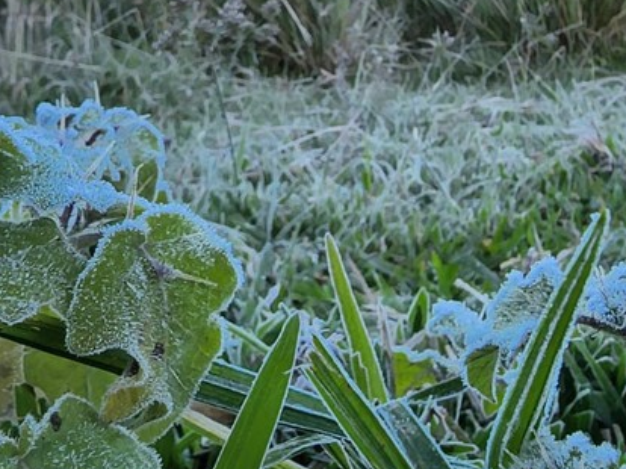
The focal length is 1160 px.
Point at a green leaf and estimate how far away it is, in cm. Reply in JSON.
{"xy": [542, 353], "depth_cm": 27.2}
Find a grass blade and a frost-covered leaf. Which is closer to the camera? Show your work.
Grass blade: at (53, 342), depth ≈ 27.3 cm
Frost-covered leaf: at (153, 309), depth ≈ 24.5 cm
Comparison: 24.5 < 27.3
Answer: frost-covered leaf
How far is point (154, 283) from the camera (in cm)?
24.7
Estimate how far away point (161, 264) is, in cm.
24.8
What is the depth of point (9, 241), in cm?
24.9
